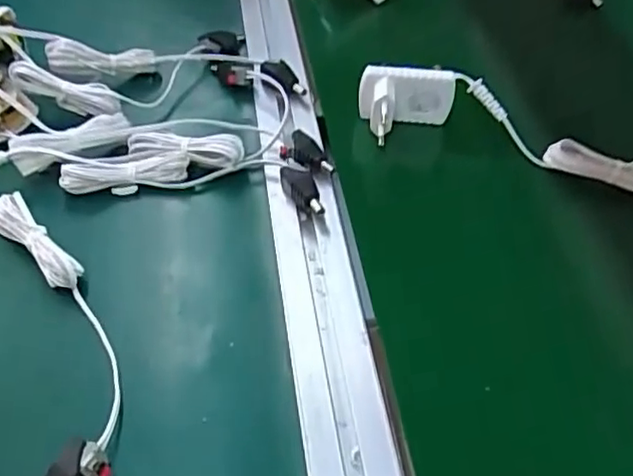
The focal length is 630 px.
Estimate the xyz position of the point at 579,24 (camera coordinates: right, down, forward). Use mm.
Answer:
(279, -227, 695)

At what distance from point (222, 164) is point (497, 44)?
467 mm

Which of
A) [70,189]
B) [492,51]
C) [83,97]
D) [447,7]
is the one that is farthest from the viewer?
[492,51]

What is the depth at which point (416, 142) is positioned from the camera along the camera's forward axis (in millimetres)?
447

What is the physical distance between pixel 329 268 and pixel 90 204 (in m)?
0.156

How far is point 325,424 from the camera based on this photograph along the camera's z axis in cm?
29.2

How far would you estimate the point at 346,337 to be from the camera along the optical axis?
12.46 inches

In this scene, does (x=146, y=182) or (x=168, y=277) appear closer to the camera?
(x=168, y=277)

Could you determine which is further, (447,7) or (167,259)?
(447,7)

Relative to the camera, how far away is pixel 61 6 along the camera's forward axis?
32.71 inches

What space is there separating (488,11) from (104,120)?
17.97 inches

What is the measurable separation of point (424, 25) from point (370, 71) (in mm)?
311

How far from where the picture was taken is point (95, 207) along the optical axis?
384 millimetres

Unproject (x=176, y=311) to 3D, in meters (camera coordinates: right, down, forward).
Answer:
(-0.072, 0.038, 0.320)

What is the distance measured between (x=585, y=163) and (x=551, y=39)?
37.3cm

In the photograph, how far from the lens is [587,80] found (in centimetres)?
75.6

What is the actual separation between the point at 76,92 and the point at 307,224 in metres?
0.186

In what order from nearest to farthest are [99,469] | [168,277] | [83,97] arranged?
[99,469], [168,277], [83,97]

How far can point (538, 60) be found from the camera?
74.2 cm

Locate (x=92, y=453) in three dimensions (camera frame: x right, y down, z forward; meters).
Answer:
(-0.095, 0.091, 0.259)

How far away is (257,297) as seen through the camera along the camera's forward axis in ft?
1.090

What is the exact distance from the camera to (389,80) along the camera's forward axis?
1.342 ft

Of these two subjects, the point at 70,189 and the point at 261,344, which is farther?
the point at 70,189
